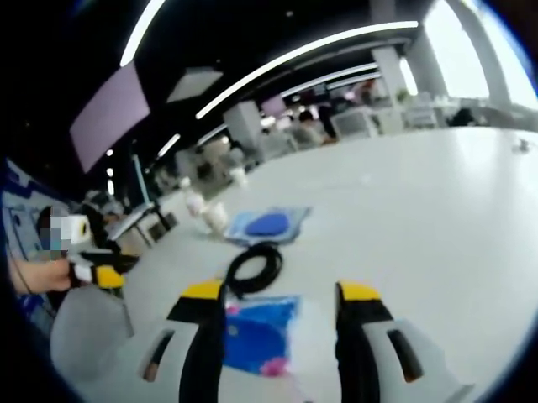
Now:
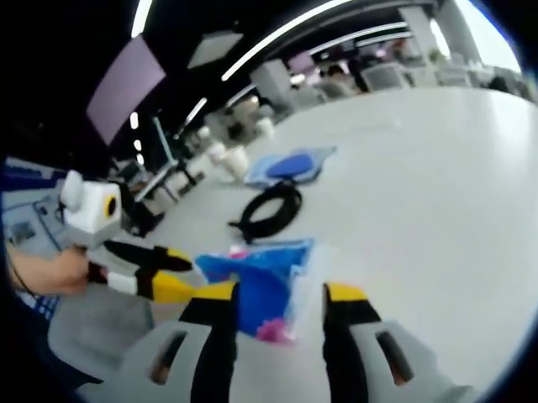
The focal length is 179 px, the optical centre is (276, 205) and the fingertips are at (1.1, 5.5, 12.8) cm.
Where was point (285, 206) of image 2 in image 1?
[268, 265]
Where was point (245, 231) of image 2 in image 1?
[234, 288]
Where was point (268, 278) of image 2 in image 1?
[266, 330]
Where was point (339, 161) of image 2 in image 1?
[314, 221]
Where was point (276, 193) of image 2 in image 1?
[258, 252]
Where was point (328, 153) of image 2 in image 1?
[303, 214]
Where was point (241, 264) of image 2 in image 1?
[239, 318]
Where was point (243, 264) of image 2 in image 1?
[241, 319]
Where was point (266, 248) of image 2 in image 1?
[256, 303]
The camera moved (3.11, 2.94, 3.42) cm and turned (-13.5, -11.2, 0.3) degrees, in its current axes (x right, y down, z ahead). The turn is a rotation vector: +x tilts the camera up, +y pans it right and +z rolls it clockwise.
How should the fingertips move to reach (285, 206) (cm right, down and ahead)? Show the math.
Same point in image 1: (268, 265)
Lens distortion: small
Corrected for the turn = (268, 265) rotated by (13.5, 11.2, -0.3) degrees = (303, 221)
Parallax in x = 303 - 285 = 18 px
Pixels from centre = 303 - 276 = 27 px
Depth = (focal length * move right - pixels from centre * move ahead) / parallax = (179 * 3.11 - 27 * 3.42) / 18 = (556.69 - 92.34) / 18 = 464.35 / 18 = 25.8 cm
Right of the camera = (x - centre x) * depth / focal length = (285 - 276) * 25.8 / 179 = 1.3 cm
Down from the camera = (y - centre y) * depth / focal length = (206 - 205) * 25.8 / 179 = 0.1 cm
Offset = (right, down, depth) - fingertips = (1.3, 0.1, 25.8) - (1.1, 5.5, 12.8) = (0.2, -5.4, 13.0) cm
Between the fingers? no
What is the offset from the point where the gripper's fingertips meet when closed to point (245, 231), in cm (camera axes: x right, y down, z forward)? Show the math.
Same point in image 1: (234, 288)
Lens distortion: too large to triangulate
Depth: about 24.6 cm
Right of the camera = (x - centre x) * depth / focal length = (245 - 276) * 24.6 / 179 = -4.3 cm
Down from the camera = (y - centre y) * depth / focal length = (231 - 205) * 24.6 / 179 = 3.6 cm
Offset = (right, down, depth) - fingertips = (-4.3, 3.6, 24.6) - (1.1, 5.5, 12.8) = (-5.4, -1.9, 11.8) cm
Between the fingers? no
